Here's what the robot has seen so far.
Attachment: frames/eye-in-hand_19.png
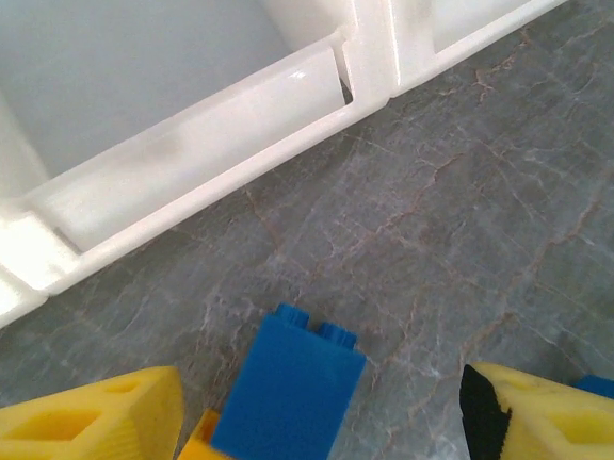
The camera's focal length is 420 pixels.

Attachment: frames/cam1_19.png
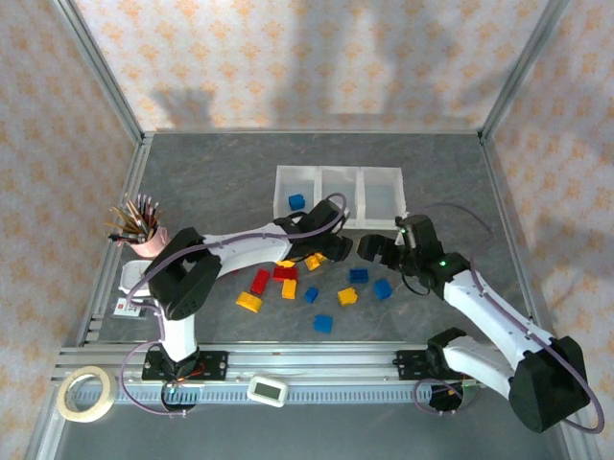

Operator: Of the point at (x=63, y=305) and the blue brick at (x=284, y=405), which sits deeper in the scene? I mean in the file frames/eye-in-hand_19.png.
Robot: point at (x=63, y=305)
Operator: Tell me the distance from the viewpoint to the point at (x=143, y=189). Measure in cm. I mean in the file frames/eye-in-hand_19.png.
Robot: 11.4
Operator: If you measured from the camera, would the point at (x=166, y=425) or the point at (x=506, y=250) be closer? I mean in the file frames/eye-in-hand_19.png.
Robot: point at (x=166, y=425)
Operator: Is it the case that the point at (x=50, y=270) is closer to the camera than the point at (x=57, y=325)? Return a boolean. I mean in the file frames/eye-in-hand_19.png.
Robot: True
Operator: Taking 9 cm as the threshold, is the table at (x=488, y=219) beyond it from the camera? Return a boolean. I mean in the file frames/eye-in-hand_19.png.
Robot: True
